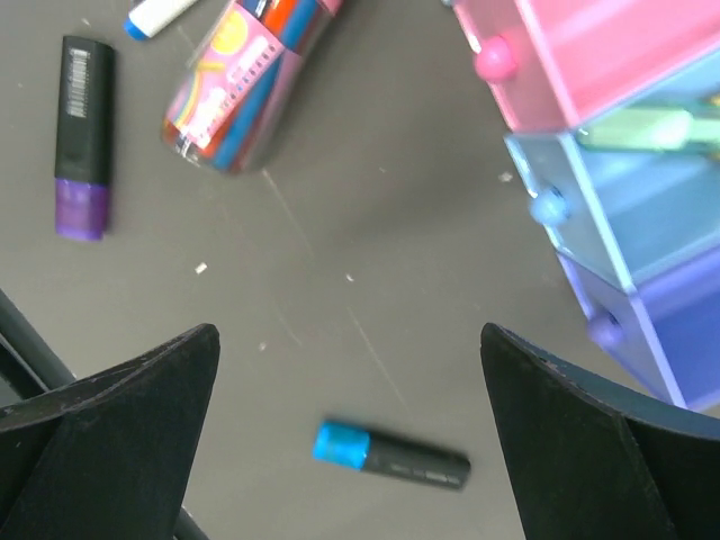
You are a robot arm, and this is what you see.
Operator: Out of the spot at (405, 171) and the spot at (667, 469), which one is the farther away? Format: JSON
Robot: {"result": "spot at (405, 171)"}
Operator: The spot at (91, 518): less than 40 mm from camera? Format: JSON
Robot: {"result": false}
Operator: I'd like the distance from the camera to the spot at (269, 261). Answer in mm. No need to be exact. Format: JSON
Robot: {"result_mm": 264}
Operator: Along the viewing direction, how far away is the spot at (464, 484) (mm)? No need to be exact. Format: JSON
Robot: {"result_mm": 296}
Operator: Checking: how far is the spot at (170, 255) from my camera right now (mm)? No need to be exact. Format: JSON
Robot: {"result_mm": 264}
